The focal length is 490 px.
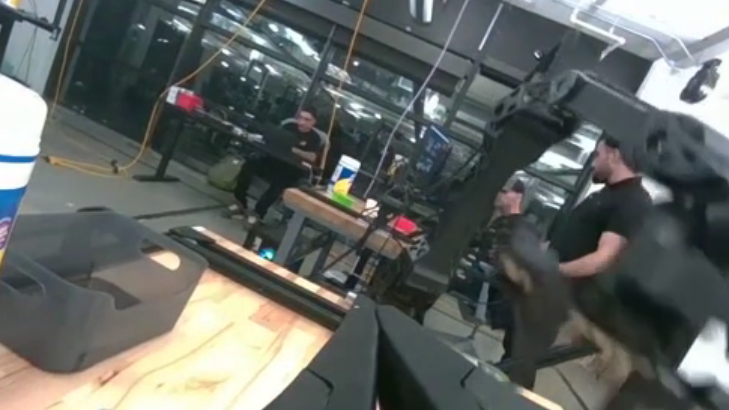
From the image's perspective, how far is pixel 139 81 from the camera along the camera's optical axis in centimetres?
435.5

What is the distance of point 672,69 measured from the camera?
154.00 inches

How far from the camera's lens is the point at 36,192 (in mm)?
2670

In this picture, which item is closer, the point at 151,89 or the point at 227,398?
the point at 227,398

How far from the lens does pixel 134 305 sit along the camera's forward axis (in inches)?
16.05

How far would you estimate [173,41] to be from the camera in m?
4.337

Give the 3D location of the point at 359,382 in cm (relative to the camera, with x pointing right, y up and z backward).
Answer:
(-0.1, -2.5, -6.8)

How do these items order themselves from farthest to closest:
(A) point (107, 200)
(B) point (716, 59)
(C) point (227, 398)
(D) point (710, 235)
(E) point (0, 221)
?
(B) point (716, 59) → (A) point (107, 200) → (C) point (227, 398) → (D) point (710, 235) → (E) point (0, 221)

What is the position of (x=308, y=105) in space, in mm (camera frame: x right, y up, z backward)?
(-477, 830, -4142)

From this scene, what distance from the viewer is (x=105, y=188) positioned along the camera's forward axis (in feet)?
10.626

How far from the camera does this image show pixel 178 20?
4.339 m

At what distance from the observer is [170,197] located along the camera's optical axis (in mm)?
3723

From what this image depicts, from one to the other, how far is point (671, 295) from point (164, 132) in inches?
170.19

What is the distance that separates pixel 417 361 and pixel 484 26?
436.1cm

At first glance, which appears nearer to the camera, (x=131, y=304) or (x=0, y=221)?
(x=0, y=221)

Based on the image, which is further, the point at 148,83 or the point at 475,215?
the point at 148,83

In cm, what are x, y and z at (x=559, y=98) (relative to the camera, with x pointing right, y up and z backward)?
(21.5, 11.7, -55.9)

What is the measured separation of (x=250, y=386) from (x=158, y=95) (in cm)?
439.3

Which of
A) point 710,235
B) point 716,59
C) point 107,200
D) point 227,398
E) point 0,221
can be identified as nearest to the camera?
point 0,221

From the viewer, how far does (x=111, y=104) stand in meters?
4.374

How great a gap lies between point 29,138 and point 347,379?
0.866ft

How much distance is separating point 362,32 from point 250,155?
143.5 cm

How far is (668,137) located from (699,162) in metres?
0.036
